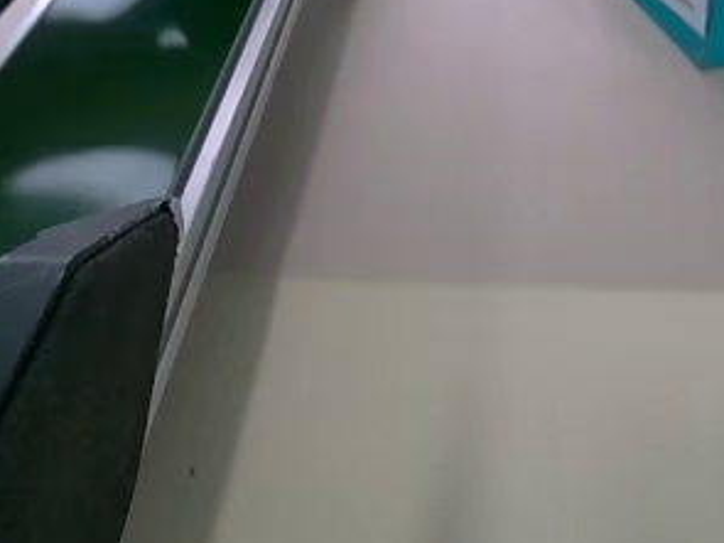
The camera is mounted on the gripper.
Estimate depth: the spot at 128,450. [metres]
0.090 metres

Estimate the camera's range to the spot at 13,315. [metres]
0.074 metres

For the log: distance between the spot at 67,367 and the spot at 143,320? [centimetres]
2.0 centimetres

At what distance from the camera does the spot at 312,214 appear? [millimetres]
346 millimetres

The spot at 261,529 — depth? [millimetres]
247 millimetres

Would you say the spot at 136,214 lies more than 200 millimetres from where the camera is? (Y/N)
N

